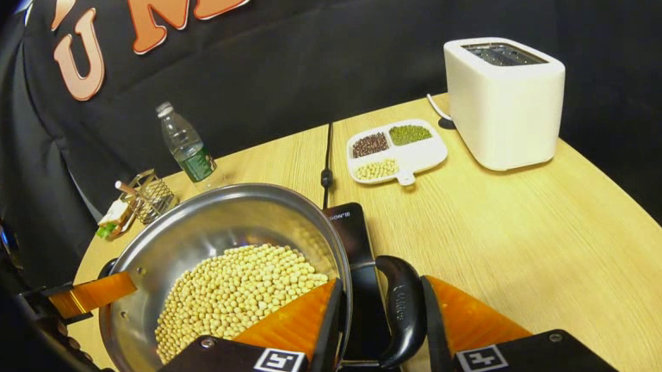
Check which of pixel (182,152) and pixel (288,275) is farther from the camera.
Answer:
Pixel (182,152)
I'm checking: pixel (450,176) further than 800 millimeters from the camera? Yes or no?
Answer:
No
I want to know how far pixel (475,67) is from the camera. Measure in mm. No need to be exact.
Answer:
232 millimeters
Distance from pixel (498,1) to pixel (450,176)? Measure in mm. No need to be exact.
Answer:
548 millimeters
Report the depth value at pixel (556,202). Measure in mm. No need to be exact.
Answer:
236 millimeters
Estimate depth: pixel (172,71). Measure in mm. No need to be exact.
Answer:
544 millimeters
